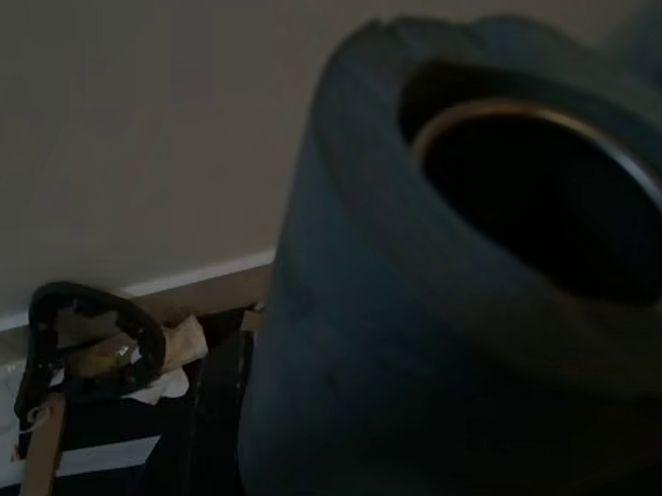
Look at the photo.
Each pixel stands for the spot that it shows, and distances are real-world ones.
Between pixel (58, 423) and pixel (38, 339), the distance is 95 mm.
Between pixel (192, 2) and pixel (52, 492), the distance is 515 mm.
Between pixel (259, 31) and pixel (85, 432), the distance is 468 mm.
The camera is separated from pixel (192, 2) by 396 mm.
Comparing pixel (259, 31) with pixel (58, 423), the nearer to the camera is pixel (259, 31).
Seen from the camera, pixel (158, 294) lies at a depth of 656 mm.
